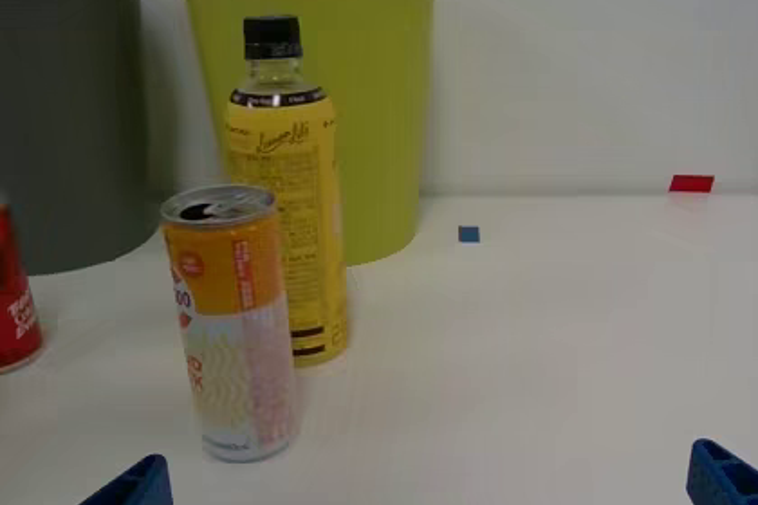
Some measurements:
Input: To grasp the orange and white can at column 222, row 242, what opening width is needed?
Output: 4.9 cm
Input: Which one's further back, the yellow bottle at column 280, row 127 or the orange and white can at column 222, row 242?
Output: the yellow bottle
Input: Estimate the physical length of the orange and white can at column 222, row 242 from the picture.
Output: 13.8 cm
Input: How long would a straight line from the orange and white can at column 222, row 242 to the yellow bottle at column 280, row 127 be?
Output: 9.4 cm
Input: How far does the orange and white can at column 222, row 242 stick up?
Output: 13.2 cm
